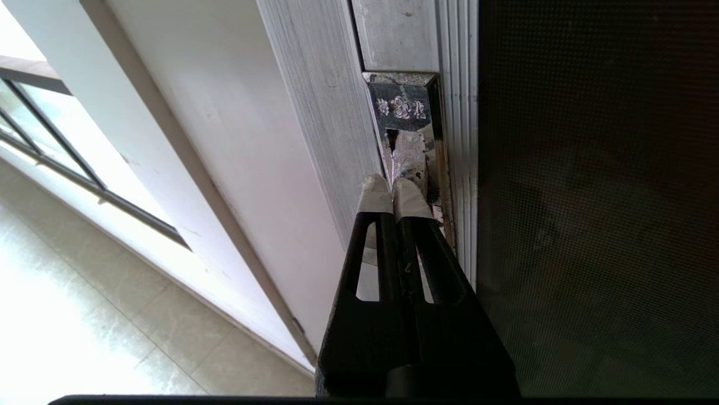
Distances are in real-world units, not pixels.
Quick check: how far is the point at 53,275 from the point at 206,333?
Just about 1.4 metres.
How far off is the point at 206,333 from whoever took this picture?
Somewhere near 1.8 metres.
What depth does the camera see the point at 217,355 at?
The camera is 1.7 metres from the point at 217,355.
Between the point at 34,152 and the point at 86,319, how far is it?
Approximately 1.4 metres.
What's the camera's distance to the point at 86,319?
The camera is 2.1 metres from the point at 86,319.
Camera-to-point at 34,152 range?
Roughly 2.6 metres from the viewpoint.
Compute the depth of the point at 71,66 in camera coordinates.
Estimated at 0.8 metres.
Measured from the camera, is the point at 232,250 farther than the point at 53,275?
no
